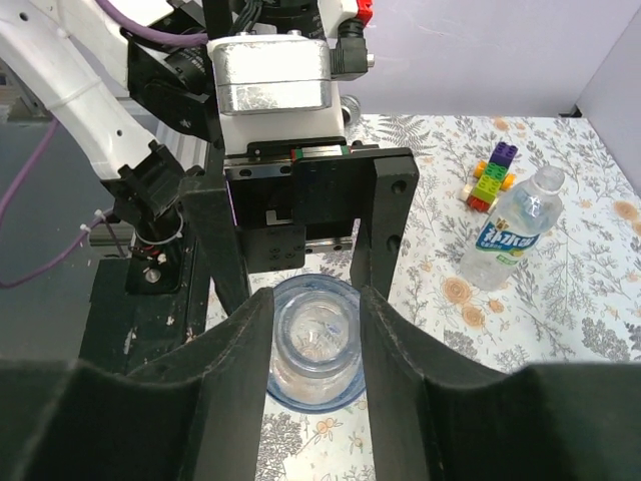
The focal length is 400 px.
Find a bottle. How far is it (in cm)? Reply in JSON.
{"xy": [528, 209], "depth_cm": 42.1}
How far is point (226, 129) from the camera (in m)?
0.18
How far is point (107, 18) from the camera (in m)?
0.26
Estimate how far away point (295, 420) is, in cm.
43.6
